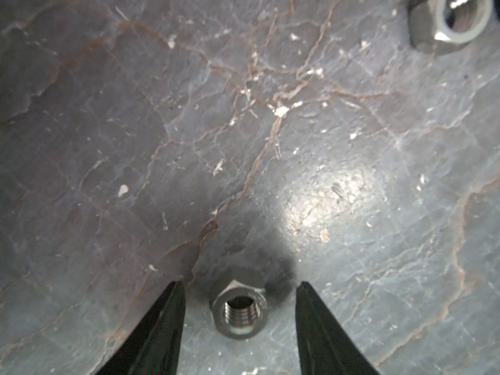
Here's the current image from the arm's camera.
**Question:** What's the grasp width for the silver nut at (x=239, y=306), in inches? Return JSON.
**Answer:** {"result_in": 0.9}

